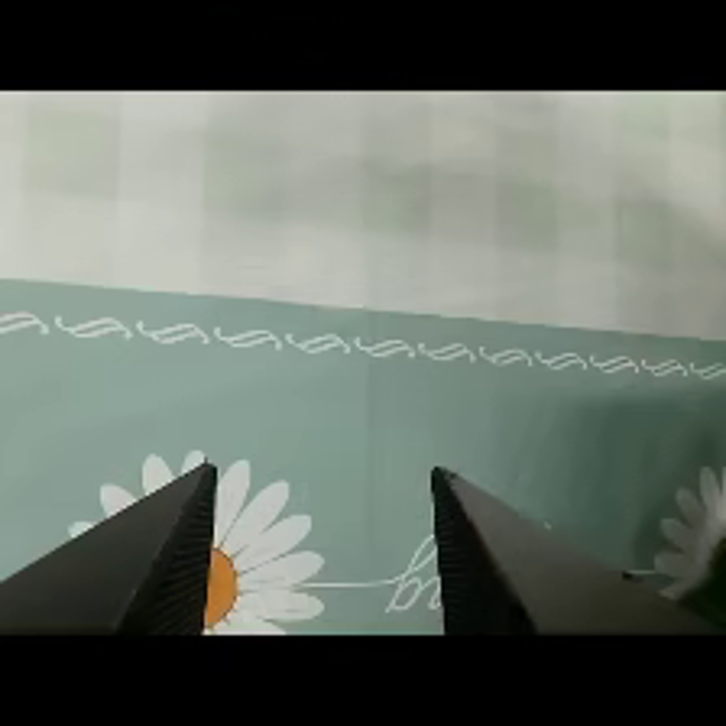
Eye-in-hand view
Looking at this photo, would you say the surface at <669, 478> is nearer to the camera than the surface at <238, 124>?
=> No.
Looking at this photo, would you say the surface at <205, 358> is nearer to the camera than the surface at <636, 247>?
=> Yes.
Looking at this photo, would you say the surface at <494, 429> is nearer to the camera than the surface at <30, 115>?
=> No.
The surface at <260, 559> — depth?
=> Approximately 354 millimeters.
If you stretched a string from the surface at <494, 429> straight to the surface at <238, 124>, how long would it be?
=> Approximately 199 millimeters.
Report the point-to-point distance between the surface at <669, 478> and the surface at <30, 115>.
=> Approximately 378 millimeters.
